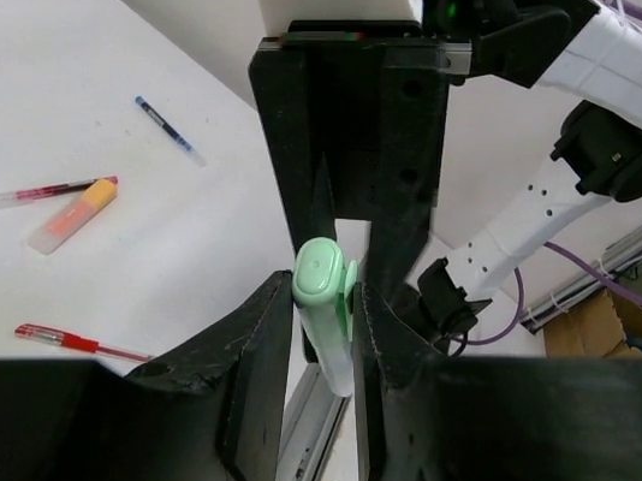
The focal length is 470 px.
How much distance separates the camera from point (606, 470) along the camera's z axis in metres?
0.029

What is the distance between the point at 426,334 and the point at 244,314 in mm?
553

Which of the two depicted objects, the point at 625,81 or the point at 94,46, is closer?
the point at 625,81

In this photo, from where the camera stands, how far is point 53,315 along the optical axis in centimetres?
43.8

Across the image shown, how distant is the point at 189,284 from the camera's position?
0.542m

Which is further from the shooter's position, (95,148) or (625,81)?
(95,148)

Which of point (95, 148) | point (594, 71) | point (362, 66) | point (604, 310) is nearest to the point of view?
point (362, 66)

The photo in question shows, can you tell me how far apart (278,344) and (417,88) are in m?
0.097

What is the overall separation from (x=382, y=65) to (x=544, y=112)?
0.684m

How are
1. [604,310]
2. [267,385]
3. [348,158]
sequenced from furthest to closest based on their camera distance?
[604,310] → [348,158] → [267,385]

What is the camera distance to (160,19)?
900mm

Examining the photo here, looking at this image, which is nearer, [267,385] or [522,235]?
[267,385]

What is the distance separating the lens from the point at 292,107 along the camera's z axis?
0.171 metres

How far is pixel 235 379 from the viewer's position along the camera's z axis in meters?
0.075

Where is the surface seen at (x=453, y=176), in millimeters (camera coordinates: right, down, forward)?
(242, -117, 848)

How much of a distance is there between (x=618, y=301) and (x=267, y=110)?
90.9 centimetres

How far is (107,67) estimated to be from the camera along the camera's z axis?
27.69 inches

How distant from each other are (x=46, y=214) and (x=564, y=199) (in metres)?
0.531

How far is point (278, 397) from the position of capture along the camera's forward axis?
0.403ft

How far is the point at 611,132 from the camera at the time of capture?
0.414m

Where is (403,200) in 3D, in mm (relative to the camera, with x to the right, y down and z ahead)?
(31, -15, 178)

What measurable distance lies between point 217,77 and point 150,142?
1.058 ft

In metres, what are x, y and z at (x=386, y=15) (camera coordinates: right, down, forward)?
(0.024, -0.081, 0.167)
